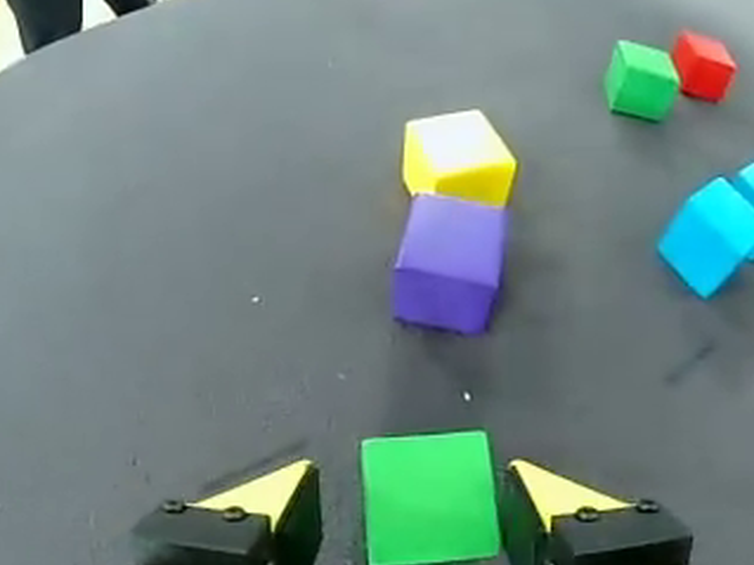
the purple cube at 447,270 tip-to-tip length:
4.1 cm
